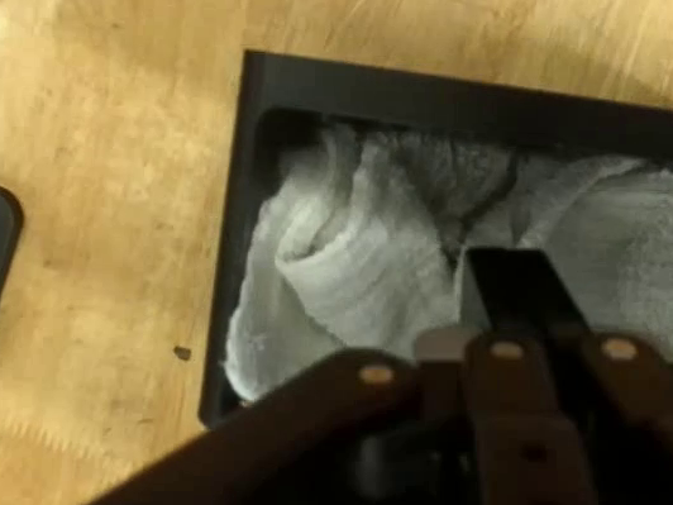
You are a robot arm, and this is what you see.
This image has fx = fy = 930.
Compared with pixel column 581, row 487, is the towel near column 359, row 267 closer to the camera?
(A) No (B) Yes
A
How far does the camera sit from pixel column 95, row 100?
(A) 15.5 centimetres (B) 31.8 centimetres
B
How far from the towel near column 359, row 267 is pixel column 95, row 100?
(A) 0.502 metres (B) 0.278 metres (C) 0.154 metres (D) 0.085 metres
C
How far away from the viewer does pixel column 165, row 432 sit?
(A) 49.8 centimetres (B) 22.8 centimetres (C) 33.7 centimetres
C
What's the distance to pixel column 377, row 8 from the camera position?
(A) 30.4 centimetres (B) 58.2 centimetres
A
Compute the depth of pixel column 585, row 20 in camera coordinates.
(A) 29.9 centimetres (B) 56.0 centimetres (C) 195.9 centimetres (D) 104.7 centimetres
A
